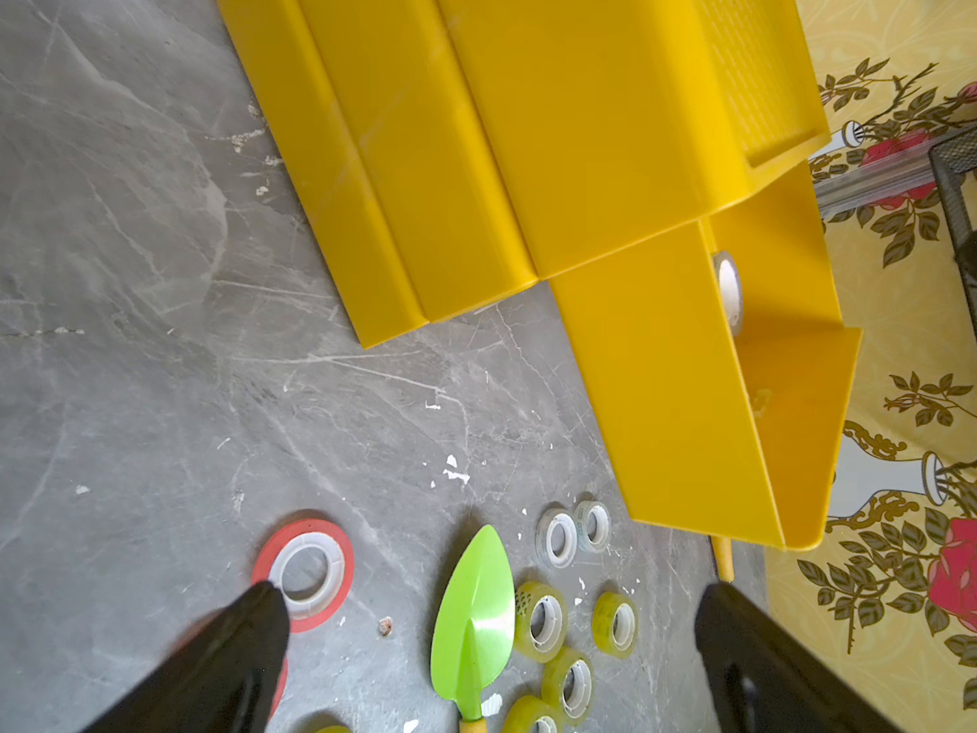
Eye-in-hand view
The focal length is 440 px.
The yellow plastic drawer located at [718, 411], left of the hand or right of it? Answer: right
Relative to the gripper, how far over to the left or right is the bright green plastic trowel located at [471, 644]? A rough figure will do. Don't use digits. Answer: left by one centimetre
Distance and direction, both horizontal and vertical, from the gripper's aim to the yellow roll located at [614, 622]? A rough figure will do. Don't use digits. Answer: right by twelve centimetres, down by thirty centimetres
how much further forward from the jaw tips to the yellow roll located at [614, 622]
A rough figure will do. Don't use digits. Answer: nineteen centimetres
what's the forward distance to the bright green plastic trowel located at [471, 644] from the fingertips along the gripper's axis
A rough figure will do. Don't use digits. Answer: twelve centimetres
